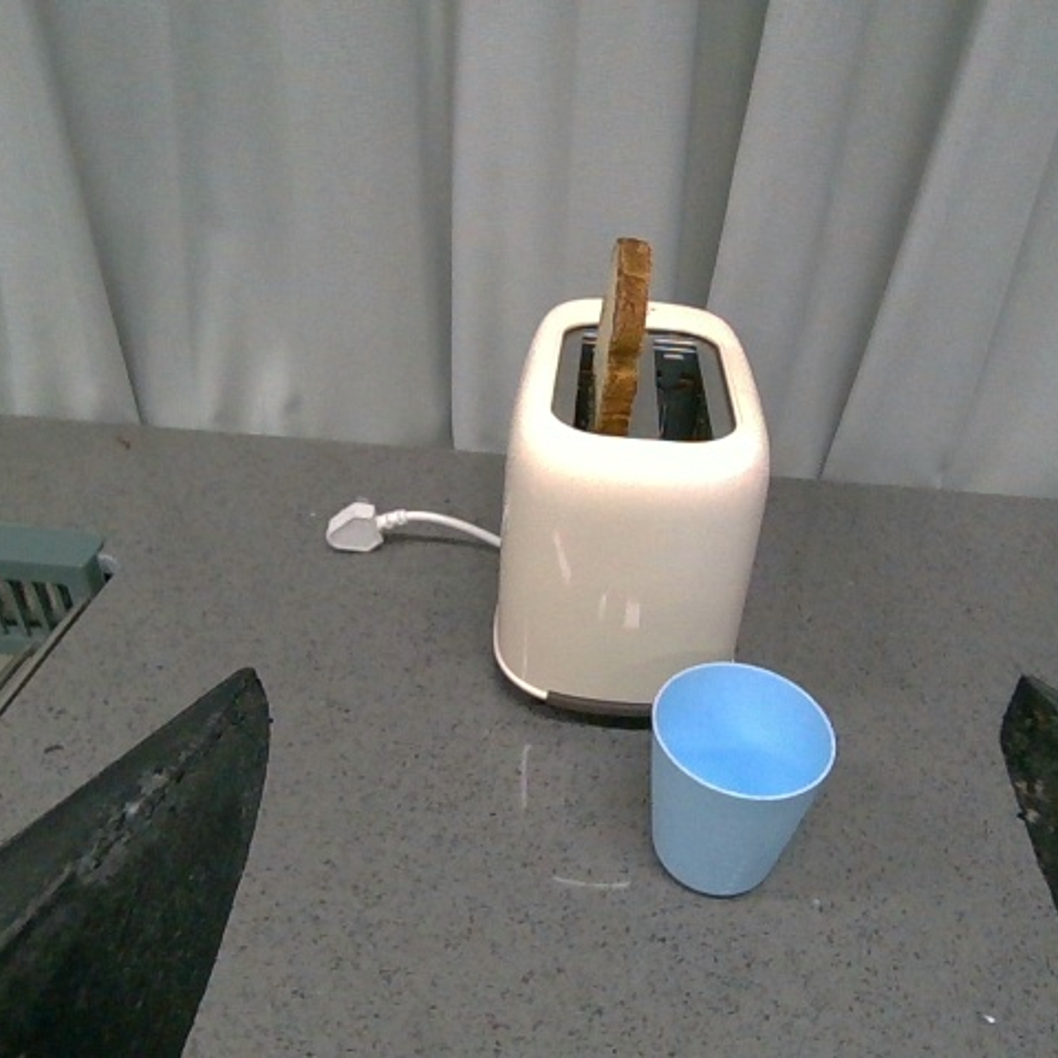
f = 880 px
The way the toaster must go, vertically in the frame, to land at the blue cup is down.
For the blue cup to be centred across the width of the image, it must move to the left.
